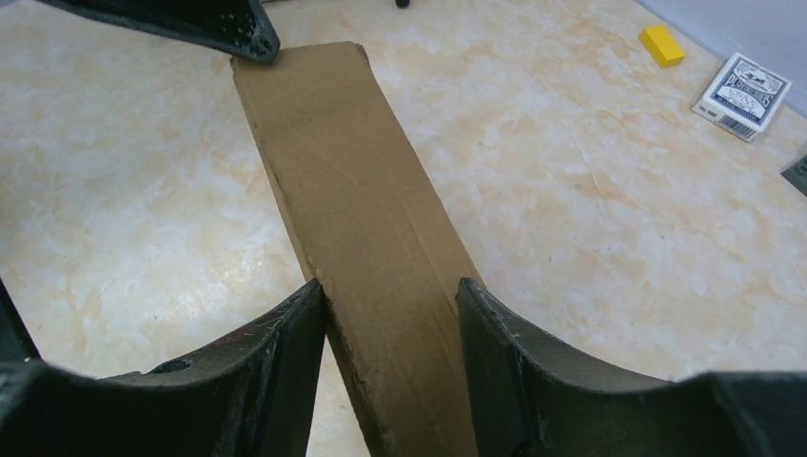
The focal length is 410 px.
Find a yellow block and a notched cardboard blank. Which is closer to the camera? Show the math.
Yellow block: pixel (657, 38), depth ≈ 46.0 cm
Notched cardboard blank: pixel (374, 237), depth ≈ 15.0 cm
Compare the depths: 15.0 < 46.0
Answer: notched cardboard blank
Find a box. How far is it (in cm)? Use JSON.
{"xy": [738, 104], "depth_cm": 41.9}
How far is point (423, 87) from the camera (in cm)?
42.8
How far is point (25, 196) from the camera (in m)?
0.356
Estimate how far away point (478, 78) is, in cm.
43.7
